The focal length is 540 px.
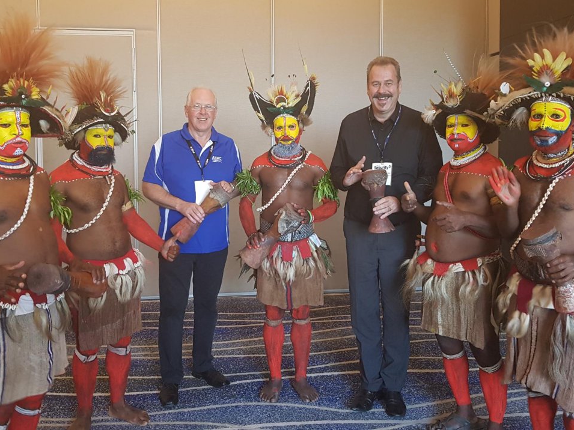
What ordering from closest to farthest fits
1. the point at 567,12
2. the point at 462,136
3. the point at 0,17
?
1. the point at 462,136
2. the point at 567,12
3. the point at 0,17

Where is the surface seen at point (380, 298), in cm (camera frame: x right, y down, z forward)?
(59, 53, 343)

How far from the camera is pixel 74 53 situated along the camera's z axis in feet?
16.7

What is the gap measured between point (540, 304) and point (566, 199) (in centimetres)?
44

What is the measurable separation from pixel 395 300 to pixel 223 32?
3391 millimetres

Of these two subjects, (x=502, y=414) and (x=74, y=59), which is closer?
(x=502, y=414)

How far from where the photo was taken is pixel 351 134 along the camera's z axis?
3.14 m

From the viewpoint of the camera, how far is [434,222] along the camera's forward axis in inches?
103

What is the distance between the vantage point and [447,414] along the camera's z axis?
2951 millimetres

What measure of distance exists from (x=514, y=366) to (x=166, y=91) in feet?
13.4

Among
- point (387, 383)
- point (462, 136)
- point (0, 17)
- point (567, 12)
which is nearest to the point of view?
point (462, 136)

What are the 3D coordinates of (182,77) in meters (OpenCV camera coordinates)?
(-1.02, -1.34, 5.24)

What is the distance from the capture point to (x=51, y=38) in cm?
239

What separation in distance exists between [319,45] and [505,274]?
3446mm

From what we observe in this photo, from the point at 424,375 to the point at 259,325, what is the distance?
5.17ft

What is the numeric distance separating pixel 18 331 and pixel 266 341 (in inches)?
56.2

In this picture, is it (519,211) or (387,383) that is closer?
(519,211)

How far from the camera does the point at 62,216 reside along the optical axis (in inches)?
99.4

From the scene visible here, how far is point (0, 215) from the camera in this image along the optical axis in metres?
2.13

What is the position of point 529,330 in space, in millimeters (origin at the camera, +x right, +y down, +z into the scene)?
(1022, 485, 2256)

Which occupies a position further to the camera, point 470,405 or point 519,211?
point 470,405

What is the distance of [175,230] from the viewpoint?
302 cm

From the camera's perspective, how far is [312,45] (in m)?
5.34
